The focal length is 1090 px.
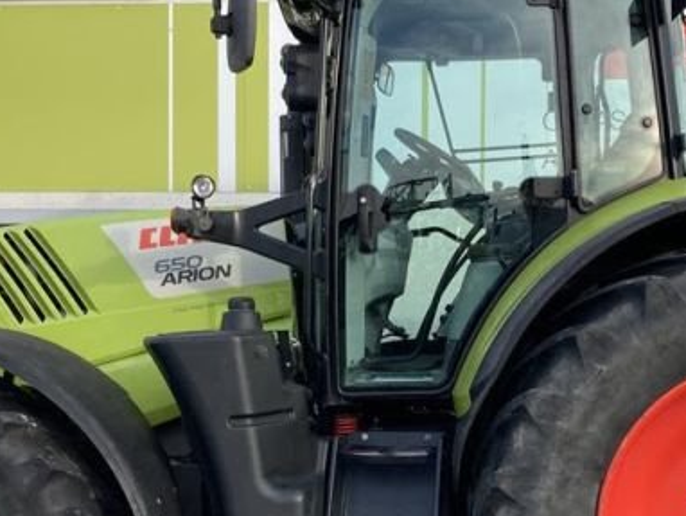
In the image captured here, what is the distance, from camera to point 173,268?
11.6 feet

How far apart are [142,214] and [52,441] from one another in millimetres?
990

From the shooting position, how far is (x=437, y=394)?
3.13 meters

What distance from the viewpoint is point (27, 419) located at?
2.89m

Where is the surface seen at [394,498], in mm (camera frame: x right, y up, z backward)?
(145, -681, -3030)

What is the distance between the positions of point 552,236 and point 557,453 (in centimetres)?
72

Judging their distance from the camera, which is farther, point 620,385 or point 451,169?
point 451,169

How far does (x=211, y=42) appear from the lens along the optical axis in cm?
626

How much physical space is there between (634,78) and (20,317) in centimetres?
204

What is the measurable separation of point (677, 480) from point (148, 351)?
60.6 inches

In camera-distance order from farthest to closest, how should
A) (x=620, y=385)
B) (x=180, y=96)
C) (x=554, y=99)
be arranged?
(x=180, y=96)
(x=554, y=99)
(x=620, y=385)

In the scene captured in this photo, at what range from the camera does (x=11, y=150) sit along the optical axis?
6273mm

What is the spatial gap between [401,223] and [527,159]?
414mm

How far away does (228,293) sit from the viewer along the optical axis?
352 centimetres

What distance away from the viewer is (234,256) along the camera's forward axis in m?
3.57

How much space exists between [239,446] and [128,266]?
2.86ft

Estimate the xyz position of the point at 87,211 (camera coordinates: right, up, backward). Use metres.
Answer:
(-1.44, 0.26, -6.21)

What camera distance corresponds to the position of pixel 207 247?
3.57 meters

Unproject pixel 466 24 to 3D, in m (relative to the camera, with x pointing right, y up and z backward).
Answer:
(0.36, 0.69, -3.25)

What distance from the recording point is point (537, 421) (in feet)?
8.79

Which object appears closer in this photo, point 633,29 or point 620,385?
point 620,385

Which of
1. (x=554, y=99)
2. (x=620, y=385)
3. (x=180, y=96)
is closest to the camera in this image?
(x=620, y=385)
